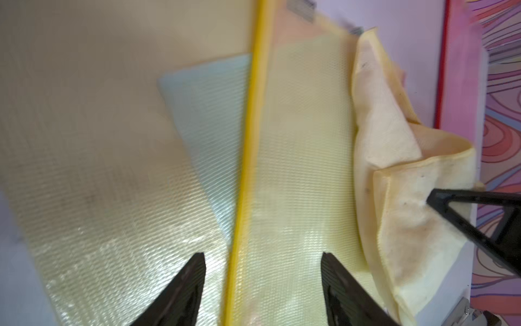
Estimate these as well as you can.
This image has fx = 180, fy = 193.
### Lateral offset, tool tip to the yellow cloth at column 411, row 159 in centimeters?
Right by 15.7 cm.

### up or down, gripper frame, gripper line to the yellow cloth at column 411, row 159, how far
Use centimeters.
Up by 0.4 cm.

